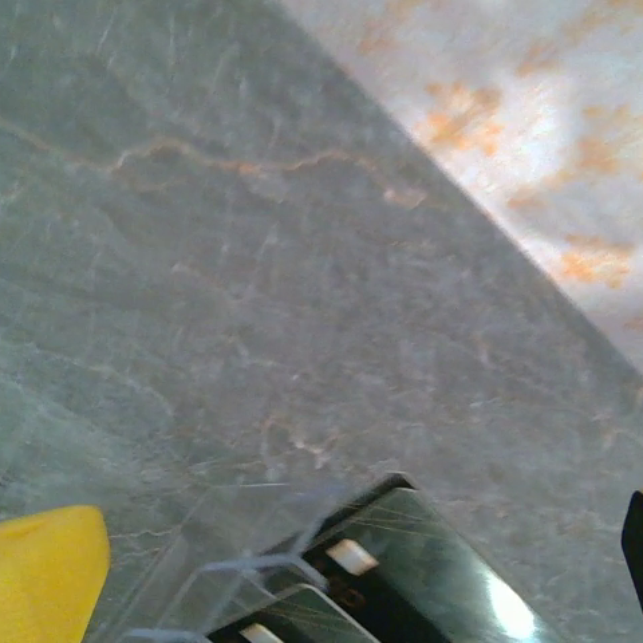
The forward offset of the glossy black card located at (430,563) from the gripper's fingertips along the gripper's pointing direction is 1.3 inches.
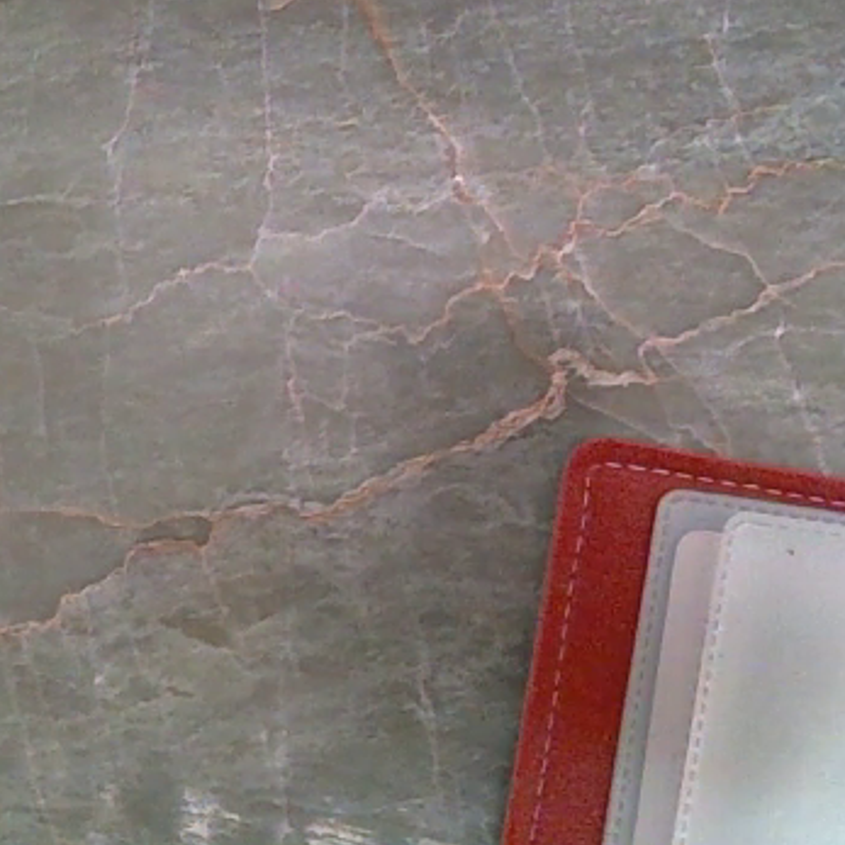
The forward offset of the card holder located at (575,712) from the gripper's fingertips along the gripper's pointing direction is 1.1 inches.
